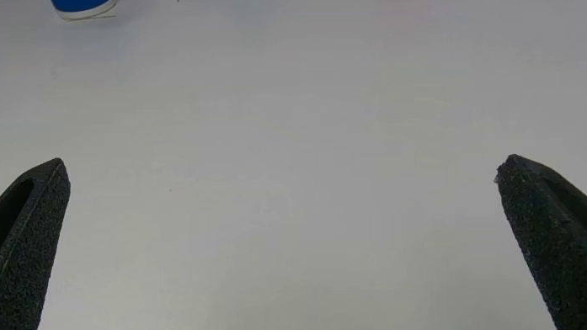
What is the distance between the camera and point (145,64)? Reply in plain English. Point (145,64) sits about 42.2 centimeters away.
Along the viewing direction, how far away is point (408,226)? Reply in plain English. The depth is 28.0 centimeters.
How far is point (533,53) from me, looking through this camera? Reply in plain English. Depth: 39.7 centimeters.
